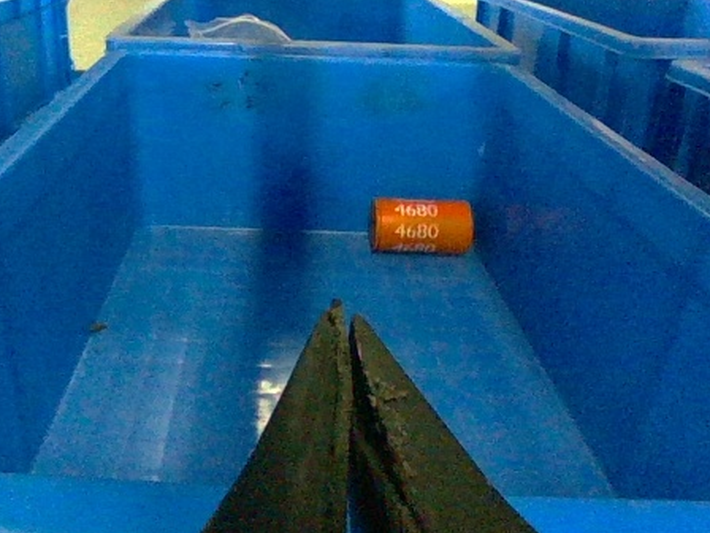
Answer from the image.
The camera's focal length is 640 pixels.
Side to side, the width of the orange cap is about 0.04 m.
Judging from the image, the orange cap is about 0.08 m long.
From the viewpoint of this photo, the orange cap is 0.52 m away.
